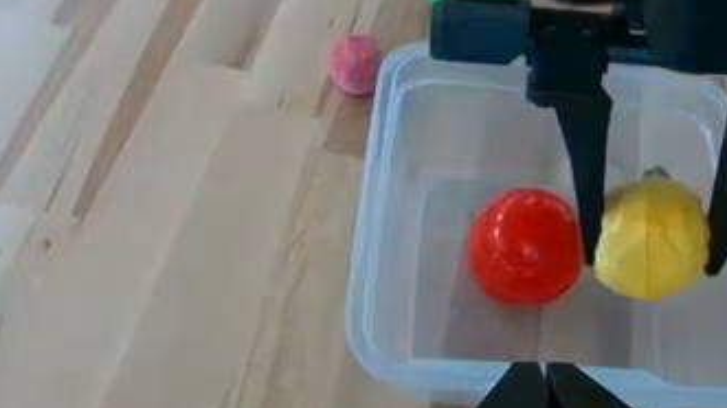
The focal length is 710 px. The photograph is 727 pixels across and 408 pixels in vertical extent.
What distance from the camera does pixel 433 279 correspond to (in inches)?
13.79

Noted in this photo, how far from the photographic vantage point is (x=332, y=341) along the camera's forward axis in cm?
33.3

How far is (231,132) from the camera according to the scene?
1.325 feet

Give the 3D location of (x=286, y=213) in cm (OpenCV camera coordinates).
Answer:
(-3.7, 0.6, 37.4)

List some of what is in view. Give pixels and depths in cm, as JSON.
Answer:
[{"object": "yellow fruit", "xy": [655, 238], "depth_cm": 26.4}, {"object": "red fruit", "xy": [528, 246], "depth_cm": 32.4}]

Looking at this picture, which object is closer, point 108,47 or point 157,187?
point 157,187

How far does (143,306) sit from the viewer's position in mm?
345

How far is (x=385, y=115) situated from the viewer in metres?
0.386

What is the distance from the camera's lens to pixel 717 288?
0.344 metres

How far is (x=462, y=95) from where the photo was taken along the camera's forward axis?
423mm

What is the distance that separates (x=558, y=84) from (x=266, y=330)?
0.174 m

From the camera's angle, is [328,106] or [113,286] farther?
[328,106]

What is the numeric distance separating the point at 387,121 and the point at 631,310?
0.160 meters

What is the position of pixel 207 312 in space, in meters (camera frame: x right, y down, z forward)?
(-0.070, 0.051, 0.342)

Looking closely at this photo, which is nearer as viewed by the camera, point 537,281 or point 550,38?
point 550,38

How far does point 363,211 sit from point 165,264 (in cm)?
9.6

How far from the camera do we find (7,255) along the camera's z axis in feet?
1.182

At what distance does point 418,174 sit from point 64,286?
17.8 cm
